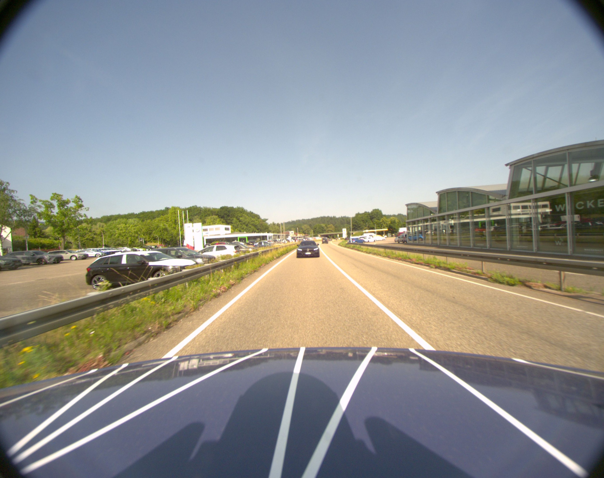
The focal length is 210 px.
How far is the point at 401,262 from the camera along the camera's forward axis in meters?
13.5

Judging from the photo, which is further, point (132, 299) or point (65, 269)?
point (65, 269)

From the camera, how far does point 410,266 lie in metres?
11.7

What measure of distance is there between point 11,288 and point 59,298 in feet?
17.8

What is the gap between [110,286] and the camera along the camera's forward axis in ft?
27.8

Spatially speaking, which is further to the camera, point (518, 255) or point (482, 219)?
point (482, 219)

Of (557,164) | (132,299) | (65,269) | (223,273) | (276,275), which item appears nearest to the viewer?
(132,299)

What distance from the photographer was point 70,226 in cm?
3871

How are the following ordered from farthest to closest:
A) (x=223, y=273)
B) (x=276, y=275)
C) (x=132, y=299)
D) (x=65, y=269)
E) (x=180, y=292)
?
1. (x=65, y=269)
2. (x=276, y=275)
3. (x=223, y=273)
4. (x=180, y=292)
5. (x=132, y=299)

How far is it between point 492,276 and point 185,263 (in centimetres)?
1215

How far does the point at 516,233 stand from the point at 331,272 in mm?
16003

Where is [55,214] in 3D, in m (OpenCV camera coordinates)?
(-41.72, -4.53, 35.74)

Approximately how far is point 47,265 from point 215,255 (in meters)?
21.2

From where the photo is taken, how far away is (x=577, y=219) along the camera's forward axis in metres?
11.9

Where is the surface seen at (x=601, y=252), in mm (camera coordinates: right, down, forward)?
(15313, 586, 10878)

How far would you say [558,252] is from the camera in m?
12.9

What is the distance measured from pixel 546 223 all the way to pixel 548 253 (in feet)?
75.3

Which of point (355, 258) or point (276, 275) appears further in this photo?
point (355, 258)

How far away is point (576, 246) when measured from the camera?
1190 centimetres

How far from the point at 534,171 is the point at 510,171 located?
1659 millimetres

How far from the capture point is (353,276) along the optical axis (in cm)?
895

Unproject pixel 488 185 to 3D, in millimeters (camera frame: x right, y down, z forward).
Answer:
(17951, -5393, 20589)

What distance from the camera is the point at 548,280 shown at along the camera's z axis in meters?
7.39
